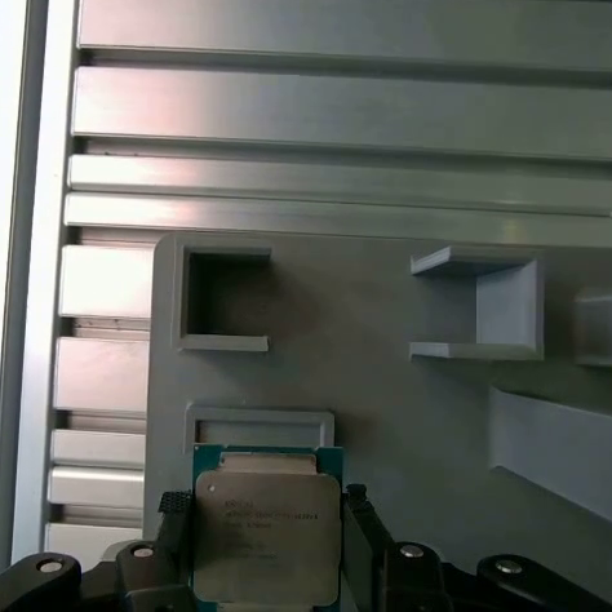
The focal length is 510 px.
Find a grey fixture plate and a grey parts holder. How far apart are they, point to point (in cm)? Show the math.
Grey fixture plate: pixel (338, 305), depth ≈ 21.3 cm
Grey parts holder: pixel (505, 279), depth ≈ 19.0 cm
Difference in the image plane ≈ 5.8 cm
Depth difference = 21.3 - 19.0 = 2.3 cm
Straight-line distance = √(difference in the image plane² + depth difference²) = √(5.8² + 2.3²) = 6.2 cm
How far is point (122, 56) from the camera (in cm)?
22.9
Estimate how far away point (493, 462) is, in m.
0.208
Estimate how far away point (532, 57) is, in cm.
22.3
